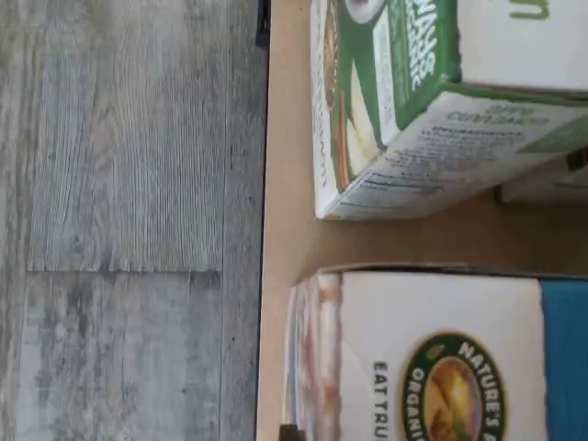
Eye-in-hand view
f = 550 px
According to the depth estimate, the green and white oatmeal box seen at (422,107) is 138 millimeters from the camera.
